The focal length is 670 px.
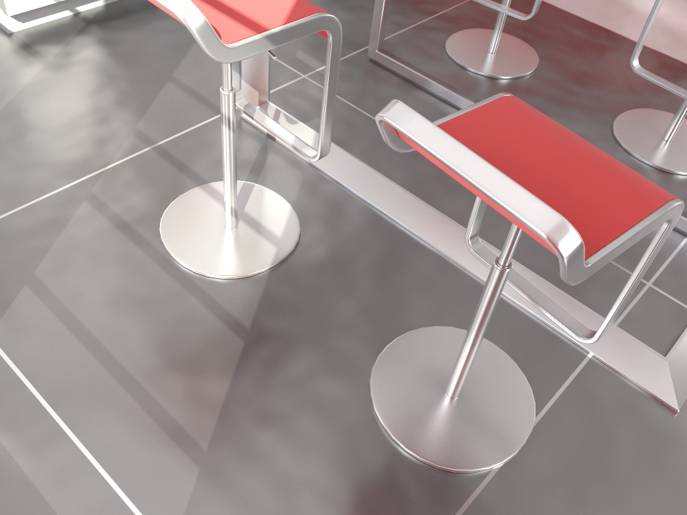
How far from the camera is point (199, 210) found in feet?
6.76

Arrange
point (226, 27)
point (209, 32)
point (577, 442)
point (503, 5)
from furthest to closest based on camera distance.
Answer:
point (503, 5) > point (577, 442) > point (226, 27) > point (209, 32)

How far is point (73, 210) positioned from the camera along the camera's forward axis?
6.64ft

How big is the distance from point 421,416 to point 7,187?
1433 millimetres

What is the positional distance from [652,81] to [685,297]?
0.81 m

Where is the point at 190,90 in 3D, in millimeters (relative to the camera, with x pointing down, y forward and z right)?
(-633, 2528, -581)

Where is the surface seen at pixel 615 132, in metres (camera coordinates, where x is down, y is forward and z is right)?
(-0.49, 2.60, 1.06)

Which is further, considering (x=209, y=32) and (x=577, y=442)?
(x=577, y=442)

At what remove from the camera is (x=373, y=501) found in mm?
1493

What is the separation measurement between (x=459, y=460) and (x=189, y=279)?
34.4 inches

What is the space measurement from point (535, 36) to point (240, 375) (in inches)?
89.9

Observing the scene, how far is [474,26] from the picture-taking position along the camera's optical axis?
123 inches

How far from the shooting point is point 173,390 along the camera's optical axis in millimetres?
1632

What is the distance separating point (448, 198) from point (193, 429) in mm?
1141

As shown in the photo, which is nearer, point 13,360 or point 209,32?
point 209,32

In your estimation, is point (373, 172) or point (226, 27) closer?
point (226, 27)

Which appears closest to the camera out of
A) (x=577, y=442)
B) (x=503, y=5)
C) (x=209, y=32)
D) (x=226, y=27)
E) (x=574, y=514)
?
(x=209, y=32)

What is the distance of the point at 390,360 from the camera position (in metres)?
1.75

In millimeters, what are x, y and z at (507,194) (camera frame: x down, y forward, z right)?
(-88, 940, 230)

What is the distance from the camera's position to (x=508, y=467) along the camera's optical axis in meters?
1.58

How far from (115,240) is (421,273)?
907mm

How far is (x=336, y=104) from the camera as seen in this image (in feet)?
8.41

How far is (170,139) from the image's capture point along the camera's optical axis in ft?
7.58
